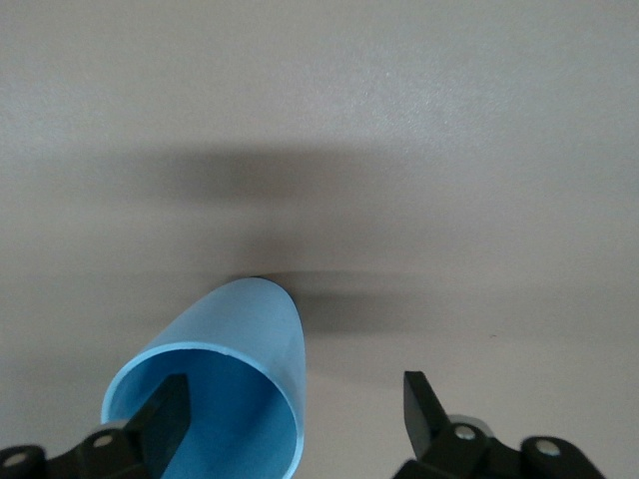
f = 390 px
> How far does the spot at pixel (221, 25) lie from the point of view of this shot, in meters? Roughly is fine.
0.21
> what is distance between the cup at (235, 339) and the spot at pixel (320, 355)
In meters, please. Roughly is fine.
0.12
